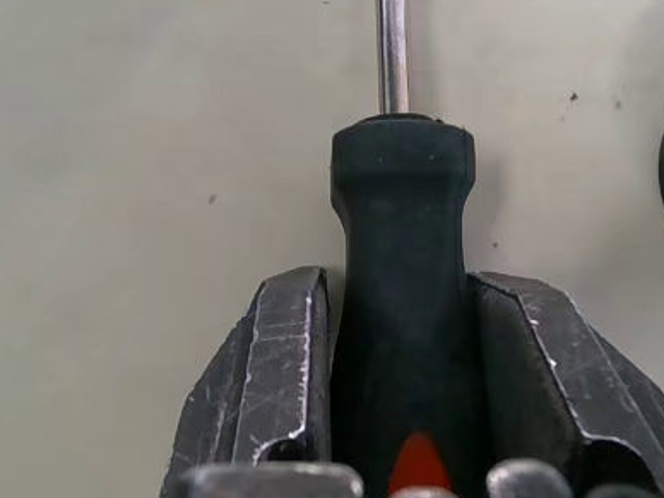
**Is the point at x=245, y=202 or is the point at x=397, y=317 the farther one from the camera?**
The point at x=245, y=202.

**What is the distance between the camera and the point at x=272, y=64 in cm? A rough figure will do.**
Around 12 cm.

**The point at x=132, y=137 is how far from the camera in cm? A rough figure will do.**
Around 12 cm.

**How far back from the lens is the point at x=647, y=4 in cm? A rough figure will do.**
Around 12 cm.

**How far is the point at x=632, y=211 from me, looking through this camera in cm? A rough figure will do.**
Around 11 cm.

